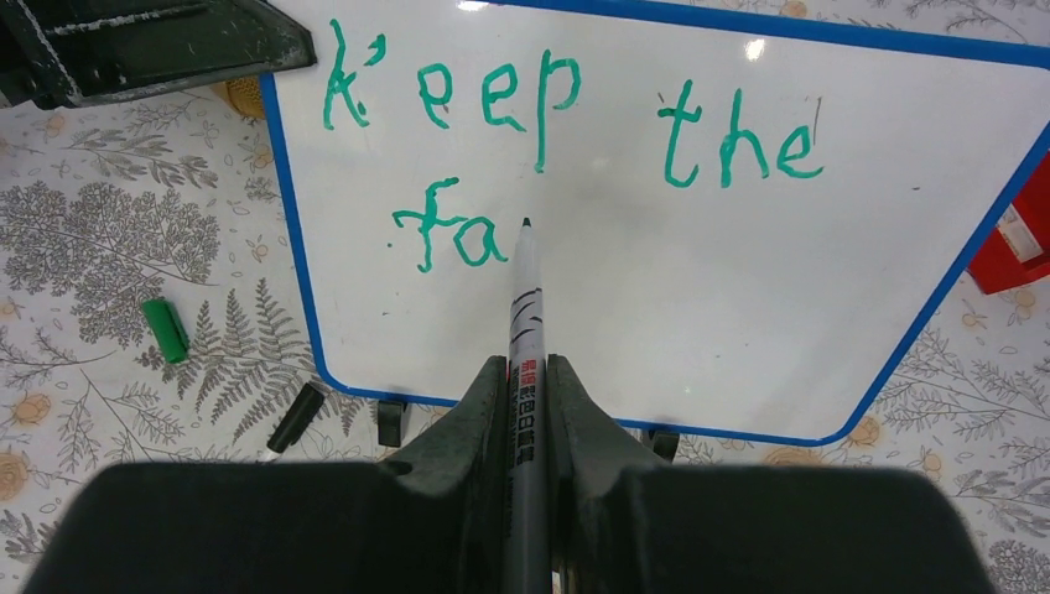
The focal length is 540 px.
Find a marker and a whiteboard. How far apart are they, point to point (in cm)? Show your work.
Marker: at (526, 547), depth ≈ 9.2 cm
Whiteboard: at (746, 290), depth ≈ 25.0 cm
Offset in the image plane ≈ 11.2 cm
Depth offset = 25.0 - 9.2 = 15.8 cm
Total distance = √(offset in the image plane² + depth offset²) = √(11.2² + 15.8²) = 19.4 cm
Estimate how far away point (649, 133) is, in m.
0.21
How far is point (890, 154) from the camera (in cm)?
20.9
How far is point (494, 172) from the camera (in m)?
0.22
